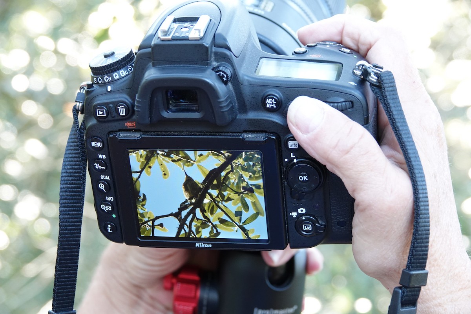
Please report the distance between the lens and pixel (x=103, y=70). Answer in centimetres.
36.6cm
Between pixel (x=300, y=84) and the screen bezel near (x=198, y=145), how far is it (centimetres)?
5.5cm
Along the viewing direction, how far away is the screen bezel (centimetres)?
36.2cm
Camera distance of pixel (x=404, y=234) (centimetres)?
36.3cm
